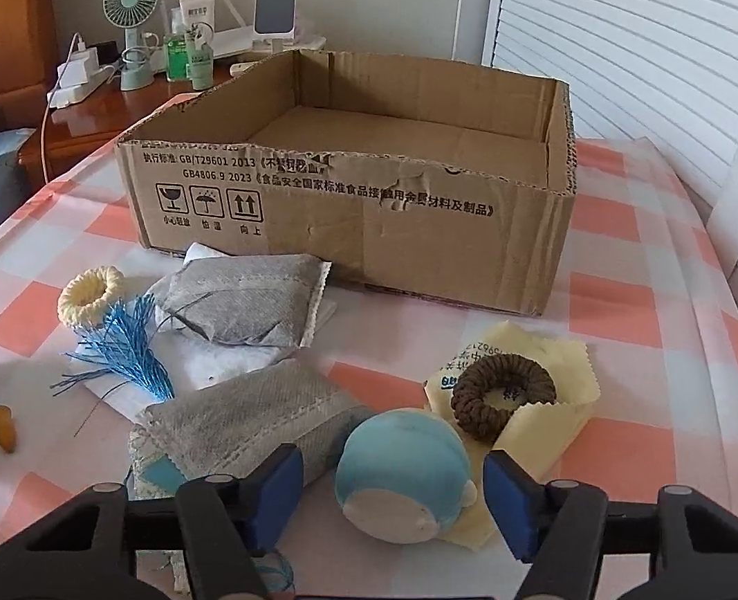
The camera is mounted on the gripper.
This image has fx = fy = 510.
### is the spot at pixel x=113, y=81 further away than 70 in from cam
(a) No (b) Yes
a

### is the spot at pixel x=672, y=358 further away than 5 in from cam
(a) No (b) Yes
b

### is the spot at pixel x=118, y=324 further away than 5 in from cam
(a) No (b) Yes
b

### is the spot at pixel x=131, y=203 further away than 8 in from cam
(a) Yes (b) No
a

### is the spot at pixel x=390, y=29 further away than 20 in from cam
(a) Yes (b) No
a

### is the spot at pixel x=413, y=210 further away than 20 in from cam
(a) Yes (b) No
b

